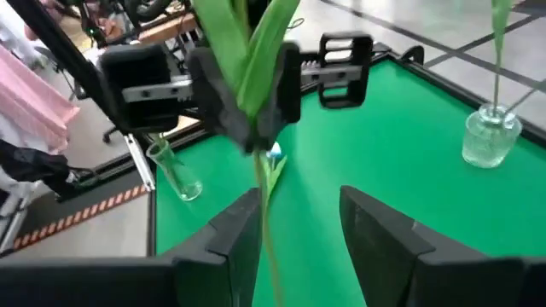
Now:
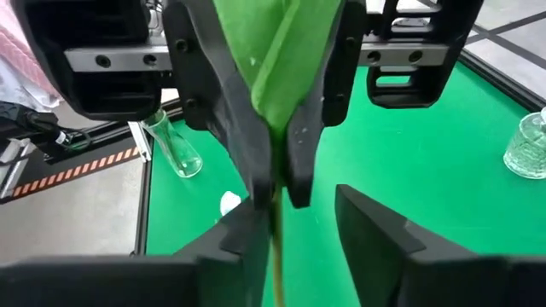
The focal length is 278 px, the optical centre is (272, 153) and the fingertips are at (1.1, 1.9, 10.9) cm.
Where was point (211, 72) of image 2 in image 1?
[214, 93]
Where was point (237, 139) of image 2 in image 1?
[233, 125]
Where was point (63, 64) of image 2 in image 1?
[120, 98]
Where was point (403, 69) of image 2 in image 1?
[339, 84]
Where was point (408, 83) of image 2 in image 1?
[345, 92]
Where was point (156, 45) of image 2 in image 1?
[179, 81]
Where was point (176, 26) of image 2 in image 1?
[194, 69]
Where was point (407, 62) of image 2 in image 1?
[336, 79]
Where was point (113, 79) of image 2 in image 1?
[150, 106]
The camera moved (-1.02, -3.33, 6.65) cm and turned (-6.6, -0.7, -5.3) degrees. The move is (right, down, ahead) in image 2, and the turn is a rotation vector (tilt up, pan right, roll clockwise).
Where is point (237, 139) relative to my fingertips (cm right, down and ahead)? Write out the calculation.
Match in image 1: (233, 125)
Lens distortion: small
Without the rotation = (233, 125) rotated by (6.6, 0.7, 5.3) degrees = (240, 89)
Disparity in y = 89 - 139 = -50 px
Pixels from centre = 89 - 153 = -64 px
Depth = (focal length * move down - pixels from centre * move ahead) / disparity = (278 * (-3.33) - (-64) * 6.65) / (-50) = (-925.74 - (-425.6)) / (-50) = -500.14 / (-50) = 10.0 cm
Right of the camera = (x - centre x) * depth / focal length = (237 - 272) * 10.0 / 278 = -1.3 cm
Down from the camera = (y - centre y) * depth / focal length = (139 - 153) * 10.0 / 278 = -0.5 cm
Offset = (right, down, depth) - fingertips = (-1.3, -0.5, 10.0) - (1.1, 1.9, 10.9) = (-2.4, -2.4, -0.9) cm
Between the fingers? no
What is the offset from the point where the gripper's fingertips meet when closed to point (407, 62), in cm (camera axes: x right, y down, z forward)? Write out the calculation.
Match in image 1: (336, 79)
Lens distortion: small
Without the rotation = (336, 79) rotated by (6.6, 0.7, 5.3) degrees = (350, 50)
Disparity in x = 350 - 407 = -57 px
Pixels from centre = 350 - 272 = 78 px
Depth = (focal length * move right - pixels from centre * move ahead) / disparity = (278 * (-1.02) - 78 * 6.65) / (-57) = (-283.56 - 518.7) / (-57) = -802.26 / (-57) = 14.1 cm
Right of the camera = (x - centre x) * depth / focal length = (407 - 272) * 14.1 / 278 = 6.8 cm
Down from the camera = (y - centre y) * depth / focal length = (62 - 153) * 14.1 / 278 = -4.6 cm
Offset = (right, down, depth) - fingertips = (6.8, -4.6, 14.1) - (1.1, 1.9, 10.9) = (5.7, -6.5, 3.2) cm
Between the fingers? no
